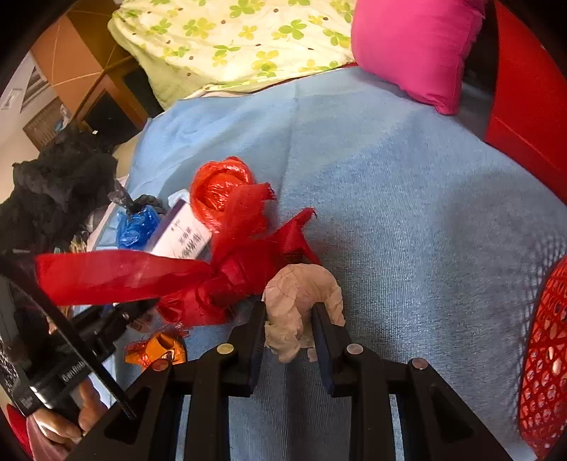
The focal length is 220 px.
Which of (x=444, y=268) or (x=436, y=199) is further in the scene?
(x=436, y=199)

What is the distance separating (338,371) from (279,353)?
0.157 ft

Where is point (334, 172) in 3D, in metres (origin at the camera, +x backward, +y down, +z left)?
(-0.205, -0.077, -0.048)

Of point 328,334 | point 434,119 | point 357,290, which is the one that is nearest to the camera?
point 328,334

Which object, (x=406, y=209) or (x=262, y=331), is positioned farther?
(x=406, y=209)

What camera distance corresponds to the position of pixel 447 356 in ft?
0.316

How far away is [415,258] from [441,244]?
2.5cm

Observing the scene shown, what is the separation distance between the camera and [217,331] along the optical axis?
0.538ft

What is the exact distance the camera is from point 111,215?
44.4 centimetres

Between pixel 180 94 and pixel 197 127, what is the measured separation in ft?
1.881

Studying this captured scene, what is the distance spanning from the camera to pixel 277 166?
24.2 cm

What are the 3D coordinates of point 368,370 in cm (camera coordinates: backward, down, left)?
(-6.4, 4.3, -2.8)

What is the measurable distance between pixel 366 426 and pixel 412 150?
240 mm

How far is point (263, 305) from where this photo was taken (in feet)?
0.369

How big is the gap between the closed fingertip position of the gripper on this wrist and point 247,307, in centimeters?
4.6

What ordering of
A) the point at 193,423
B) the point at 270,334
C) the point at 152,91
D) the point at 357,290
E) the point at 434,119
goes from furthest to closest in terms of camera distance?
the point at 152,91 > the point at 434,119 > the point at 357,290 > the point at 270,334 > the point at 193,423

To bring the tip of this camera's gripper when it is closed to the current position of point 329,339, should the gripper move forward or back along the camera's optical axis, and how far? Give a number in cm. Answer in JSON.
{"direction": "back", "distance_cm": 4.5}

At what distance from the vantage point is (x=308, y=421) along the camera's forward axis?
4.12 inches

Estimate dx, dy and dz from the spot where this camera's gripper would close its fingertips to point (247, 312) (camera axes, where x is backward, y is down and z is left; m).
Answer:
(-0.031, 0.013, 0.032)

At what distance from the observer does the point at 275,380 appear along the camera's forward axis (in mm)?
127

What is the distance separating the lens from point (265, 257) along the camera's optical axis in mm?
132

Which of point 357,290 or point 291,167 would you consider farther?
point 291,167

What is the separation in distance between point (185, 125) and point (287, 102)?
0.304 metres

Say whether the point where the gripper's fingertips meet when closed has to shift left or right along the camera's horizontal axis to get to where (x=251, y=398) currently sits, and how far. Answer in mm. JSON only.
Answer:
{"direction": "left", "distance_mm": 26}

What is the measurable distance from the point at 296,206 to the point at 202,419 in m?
0.181

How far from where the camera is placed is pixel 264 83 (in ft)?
1.756

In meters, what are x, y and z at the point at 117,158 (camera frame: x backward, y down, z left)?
(-0.619, -0.364, 0.687)
